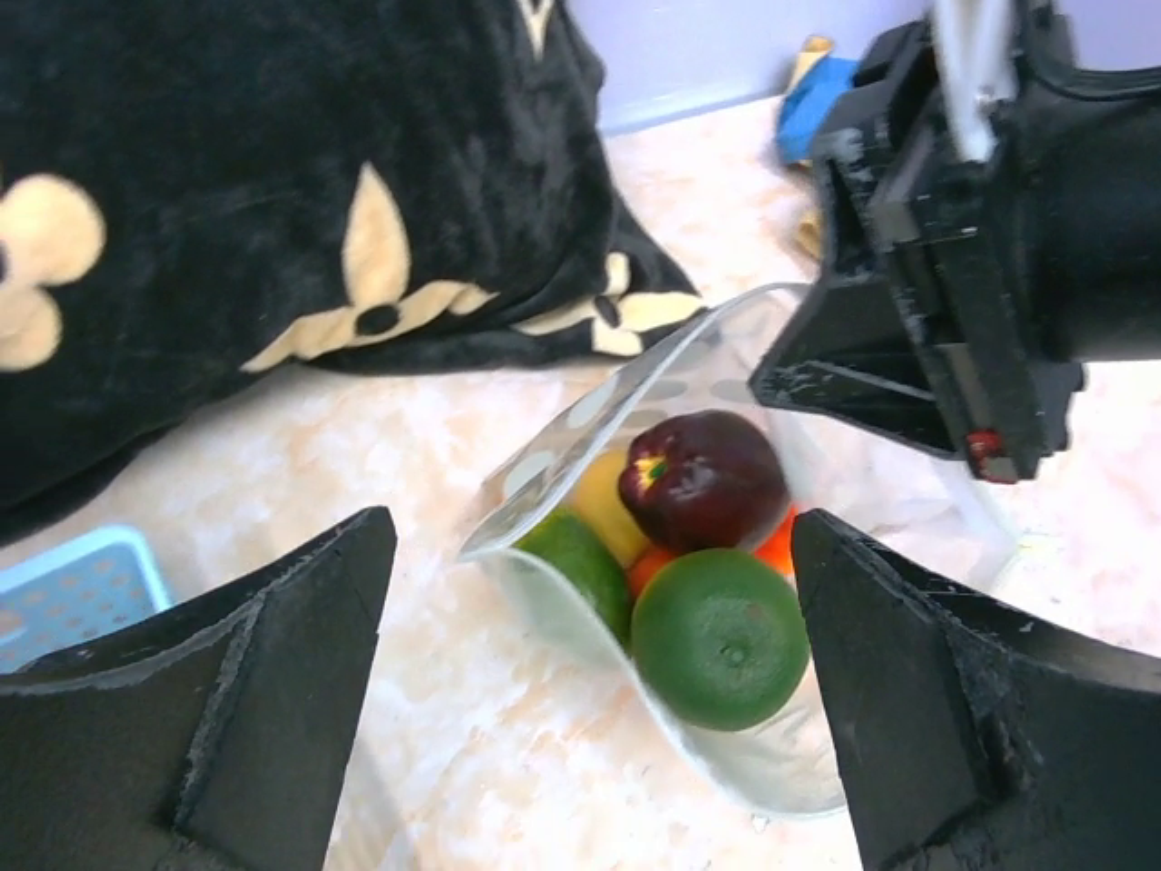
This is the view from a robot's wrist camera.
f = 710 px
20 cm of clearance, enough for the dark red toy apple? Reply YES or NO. YES.
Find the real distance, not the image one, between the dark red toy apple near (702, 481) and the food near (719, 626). Approximately 6 cm.
